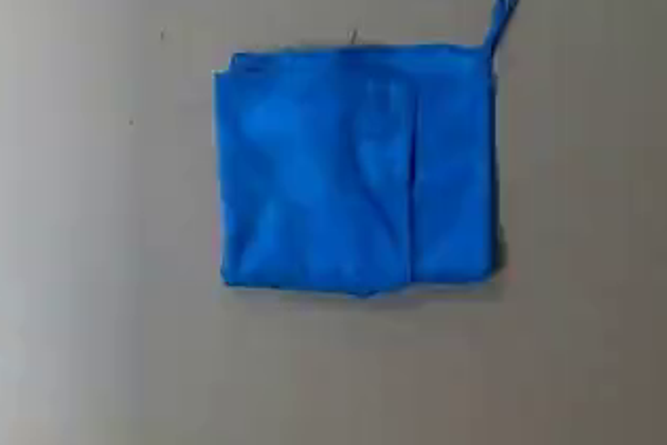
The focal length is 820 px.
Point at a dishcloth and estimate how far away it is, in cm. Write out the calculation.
Pixel: (354, 174)
Edges: (216, 145), (495, 131)
Size in the image = sqrt((495 - 216)^2 + (145 - 131)^2) = 279 px
Physical size ≈ 17.2 cm
Depth = focal length * physical size / size in the image = 820 * 17.2 / 279 = 50.6 cm
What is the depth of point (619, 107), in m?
0.500
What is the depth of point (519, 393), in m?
0.539
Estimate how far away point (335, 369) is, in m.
0.542
